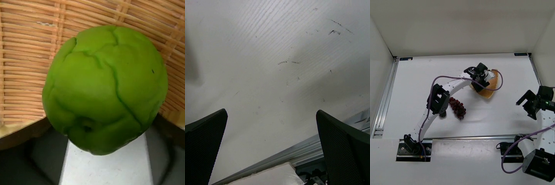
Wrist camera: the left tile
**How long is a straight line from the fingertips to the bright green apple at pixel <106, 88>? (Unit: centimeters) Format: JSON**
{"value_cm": 6.8}

